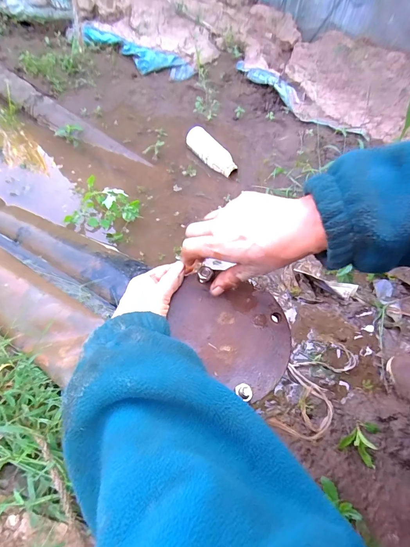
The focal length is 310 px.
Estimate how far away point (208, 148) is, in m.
0.902
